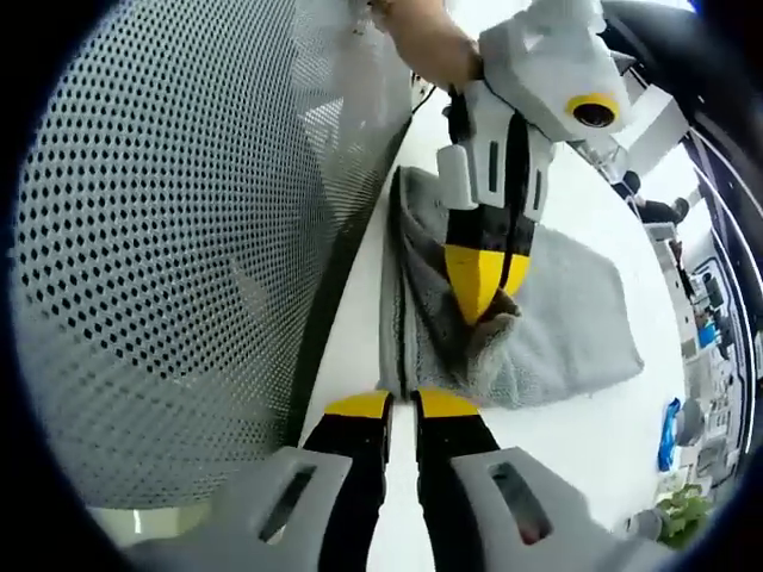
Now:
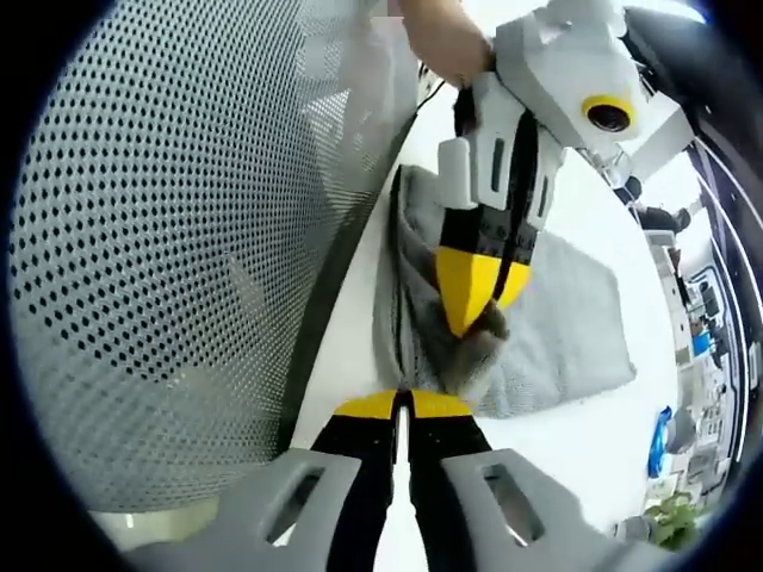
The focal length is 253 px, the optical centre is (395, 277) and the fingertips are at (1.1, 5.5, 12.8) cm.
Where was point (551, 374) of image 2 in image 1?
[557, 367]
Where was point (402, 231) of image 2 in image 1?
[407, 225]
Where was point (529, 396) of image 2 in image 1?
[537, 388]
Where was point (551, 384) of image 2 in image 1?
[558, 376]
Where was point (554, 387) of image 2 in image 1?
[561, 380]
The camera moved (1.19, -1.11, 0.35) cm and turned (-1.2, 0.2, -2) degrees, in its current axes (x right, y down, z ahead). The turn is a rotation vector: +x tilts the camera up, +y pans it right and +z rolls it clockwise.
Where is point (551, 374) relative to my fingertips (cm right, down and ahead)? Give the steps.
Same point in image 1: (557, 367)
Lens distortion: too large to triangulate
Depth by eye ≈ 17.5 cm
Right of the camera ≈ 13.4 cm
Down from the camera ≈ 8.4 cm
Offset = (right, down, depth) − fingertips = (13.4, 8.4, 17.5) − (1.1, 5.5, 12.8) = (12.3, 2.9, 4.7) cm
If I closed now, would that point be between the fingertips? no
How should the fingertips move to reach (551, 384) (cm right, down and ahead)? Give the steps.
Same point in image 1: (558, 376)
Lens distortion: too large to triangulate
Depth by eye ≈ 16.8 cm
Right of the camera ≈ 13.0 cm
Down from the camera ≈ 8.9 cm
Offset = (right, down, depth) − fingertips = (13.0, 8.9, 16.8) − (1.1, 5.5, 12.8) = (11.9, 3.4, 4.0) cm
If I closed now, would that point be between the fingertips? no
